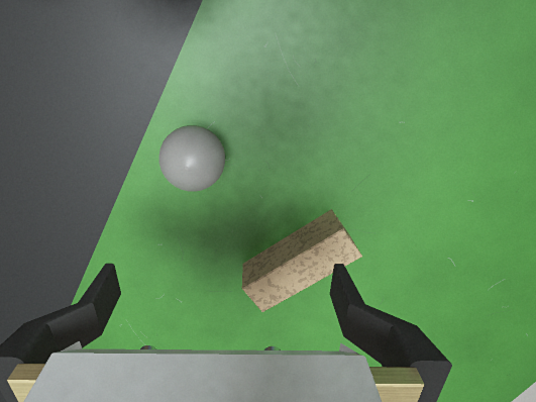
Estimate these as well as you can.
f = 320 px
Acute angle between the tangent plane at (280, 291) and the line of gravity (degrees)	90
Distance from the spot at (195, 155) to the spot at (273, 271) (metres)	0.098
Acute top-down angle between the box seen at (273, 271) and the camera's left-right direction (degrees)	35
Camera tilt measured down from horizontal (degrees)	68
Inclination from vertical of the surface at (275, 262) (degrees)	1
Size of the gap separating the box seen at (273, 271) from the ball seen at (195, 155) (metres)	0.072
